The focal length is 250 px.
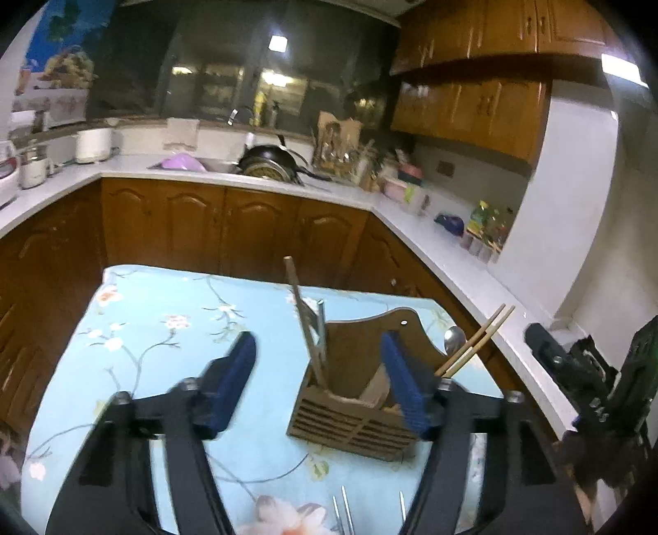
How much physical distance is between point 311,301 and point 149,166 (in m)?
1.18

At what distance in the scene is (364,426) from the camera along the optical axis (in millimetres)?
217

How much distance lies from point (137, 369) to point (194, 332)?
0.11m

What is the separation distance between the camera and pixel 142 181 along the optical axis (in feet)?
3.09

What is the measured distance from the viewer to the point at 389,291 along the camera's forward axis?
3.291 ft

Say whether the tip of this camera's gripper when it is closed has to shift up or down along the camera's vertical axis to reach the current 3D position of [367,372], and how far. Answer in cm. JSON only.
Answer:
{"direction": "down", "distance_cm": 7.8}

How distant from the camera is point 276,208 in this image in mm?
1157

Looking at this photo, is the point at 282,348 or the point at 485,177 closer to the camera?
the point at 282,348

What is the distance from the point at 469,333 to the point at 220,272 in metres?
1.16

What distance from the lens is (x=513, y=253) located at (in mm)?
728

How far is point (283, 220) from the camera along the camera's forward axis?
1194 millimetres

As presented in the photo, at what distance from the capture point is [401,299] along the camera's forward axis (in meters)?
0.59

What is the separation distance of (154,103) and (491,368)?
2290 mm

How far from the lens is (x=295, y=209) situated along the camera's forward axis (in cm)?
117.6

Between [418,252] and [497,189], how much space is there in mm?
708

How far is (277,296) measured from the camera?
49.0 cm

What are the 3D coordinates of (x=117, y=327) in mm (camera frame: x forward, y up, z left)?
(306, -91, 319)

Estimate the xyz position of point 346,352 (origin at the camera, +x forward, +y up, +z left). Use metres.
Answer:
(0.255, -0.086, -0.031)

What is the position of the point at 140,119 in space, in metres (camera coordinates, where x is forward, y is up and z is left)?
(1.186, 1.027, 1.199)

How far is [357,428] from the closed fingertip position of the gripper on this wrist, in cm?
16.1

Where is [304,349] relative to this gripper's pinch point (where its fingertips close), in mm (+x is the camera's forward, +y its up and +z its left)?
(262, -92, 19)

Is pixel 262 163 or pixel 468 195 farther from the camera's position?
pixel 468 195

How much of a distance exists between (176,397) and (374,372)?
0.766 ft

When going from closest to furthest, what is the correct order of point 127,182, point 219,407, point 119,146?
1. point 219,407
2. point 127,182
3. point 119,146

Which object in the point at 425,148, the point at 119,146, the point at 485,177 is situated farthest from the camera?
the point at 425,148

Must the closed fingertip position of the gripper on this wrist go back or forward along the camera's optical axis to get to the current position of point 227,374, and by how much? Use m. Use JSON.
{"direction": "back", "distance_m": 0.050}
